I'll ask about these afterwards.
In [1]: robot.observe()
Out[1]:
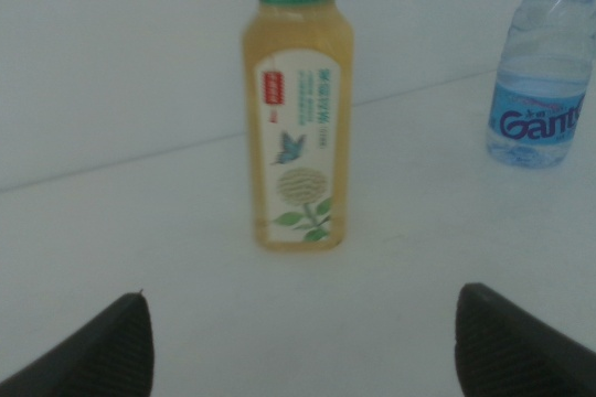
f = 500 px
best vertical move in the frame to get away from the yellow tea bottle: down
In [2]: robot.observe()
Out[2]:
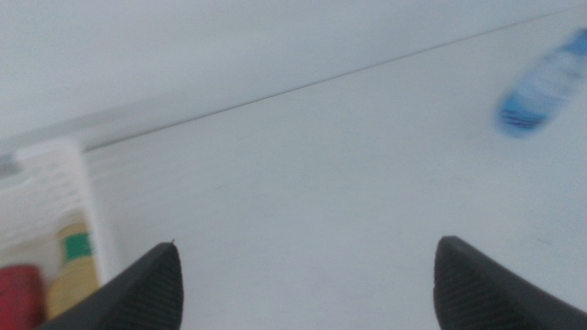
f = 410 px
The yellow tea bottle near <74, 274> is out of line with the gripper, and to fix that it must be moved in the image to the right.
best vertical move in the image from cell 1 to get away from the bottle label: down
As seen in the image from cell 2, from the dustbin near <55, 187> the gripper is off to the right.
